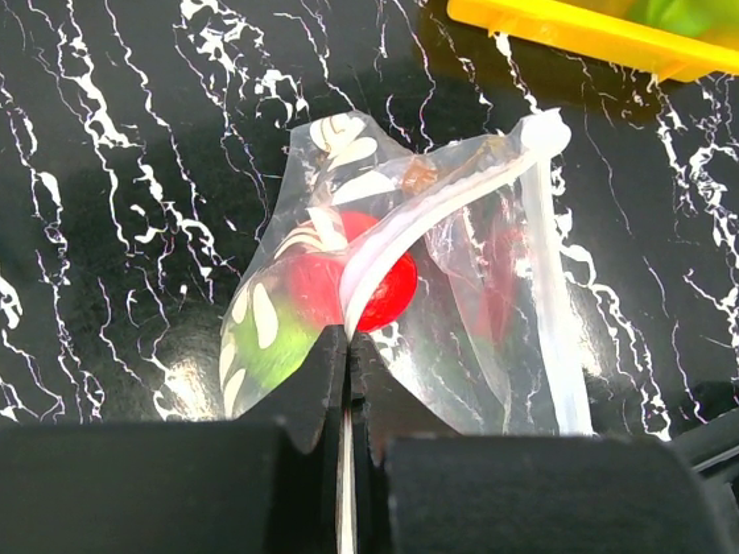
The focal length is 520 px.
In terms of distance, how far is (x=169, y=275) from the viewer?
0.38 meters

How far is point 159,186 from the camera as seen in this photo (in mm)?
379

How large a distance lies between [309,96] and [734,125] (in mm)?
365

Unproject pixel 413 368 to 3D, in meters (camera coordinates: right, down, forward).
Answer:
(0.034, 0.071, 0.397)

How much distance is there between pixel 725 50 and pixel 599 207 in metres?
0.14

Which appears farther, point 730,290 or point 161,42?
point 730,290

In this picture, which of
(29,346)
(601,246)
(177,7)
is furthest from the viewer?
(601,246)

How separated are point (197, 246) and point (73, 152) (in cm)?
11.4

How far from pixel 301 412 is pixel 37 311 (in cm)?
36.0

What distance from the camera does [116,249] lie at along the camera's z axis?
1.224 feet

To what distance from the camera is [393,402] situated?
0.09 metres

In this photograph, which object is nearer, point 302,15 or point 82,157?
point 82,157

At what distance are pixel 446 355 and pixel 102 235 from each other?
27.4 centimetres

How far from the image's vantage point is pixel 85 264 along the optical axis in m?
0.37

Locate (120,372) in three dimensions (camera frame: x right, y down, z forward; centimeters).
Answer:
(-18.2, 7.0, 37.0)

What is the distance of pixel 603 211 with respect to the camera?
42.7cm

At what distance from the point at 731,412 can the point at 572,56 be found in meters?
0.33

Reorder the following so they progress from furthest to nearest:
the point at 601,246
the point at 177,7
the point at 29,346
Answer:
the point at 601,246
the point at 177,7
the point at 29,346

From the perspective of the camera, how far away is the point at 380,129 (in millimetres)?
401

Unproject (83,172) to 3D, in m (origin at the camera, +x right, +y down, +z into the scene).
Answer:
(-0.211, -0.077, 0.372)

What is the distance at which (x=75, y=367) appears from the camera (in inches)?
14.40

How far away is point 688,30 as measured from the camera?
0.40 metres

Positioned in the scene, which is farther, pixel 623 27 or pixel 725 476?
pixel 725 476
